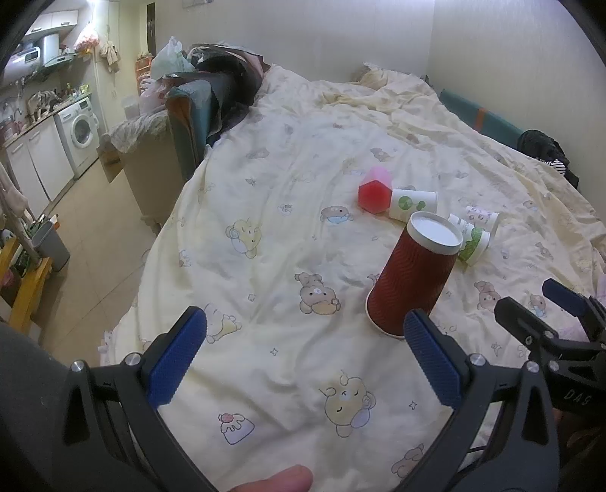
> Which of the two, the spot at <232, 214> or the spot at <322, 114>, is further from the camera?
It's the spot at <322, 114>.
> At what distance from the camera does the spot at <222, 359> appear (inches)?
The depth is 7.5 inches.
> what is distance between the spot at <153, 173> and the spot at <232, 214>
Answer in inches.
I get 24.2 inches.
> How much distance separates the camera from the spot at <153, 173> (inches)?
Around 27.6 inches.
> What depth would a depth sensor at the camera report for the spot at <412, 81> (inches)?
The camera is 41.5 inches from the spot at <412, 81>.
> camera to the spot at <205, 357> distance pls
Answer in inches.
Maybe 7.4 inches.
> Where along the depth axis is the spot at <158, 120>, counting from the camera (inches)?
The camera is 22.5 inches from the spot at <158, 120>.
